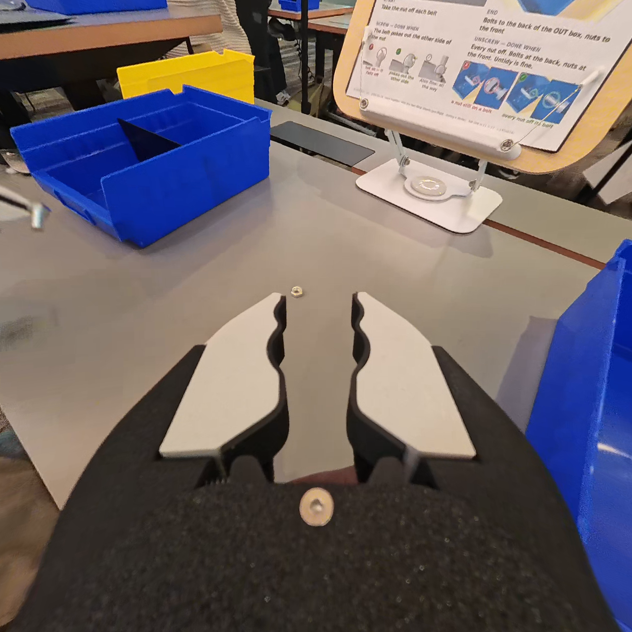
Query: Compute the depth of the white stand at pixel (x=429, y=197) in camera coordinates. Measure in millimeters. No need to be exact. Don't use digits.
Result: four hundred sixty-eight millimetres
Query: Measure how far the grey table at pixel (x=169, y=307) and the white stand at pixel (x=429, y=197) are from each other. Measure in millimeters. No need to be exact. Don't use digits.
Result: four hundred thirty-seven millimetres
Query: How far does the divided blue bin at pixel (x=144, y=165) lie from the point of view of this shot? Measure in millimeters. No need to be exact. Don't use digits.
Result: three hundred twenty-five millimetres
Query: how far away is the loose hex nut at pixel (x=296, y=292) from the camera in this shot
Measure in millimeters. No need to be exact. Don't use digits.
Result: three hundred forty-three millimetres
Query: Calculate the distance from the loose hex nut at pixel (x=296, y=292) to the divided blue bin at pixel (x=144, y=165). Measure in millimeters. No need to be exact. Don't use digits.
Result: two hundred twenty-nine millimetres
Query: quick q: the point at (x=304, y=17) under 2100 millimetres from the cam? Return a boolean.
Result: true
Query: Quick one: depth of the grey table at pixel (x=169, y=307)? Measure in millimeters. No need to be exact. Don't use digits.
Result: three hundred twenty-three millimetres
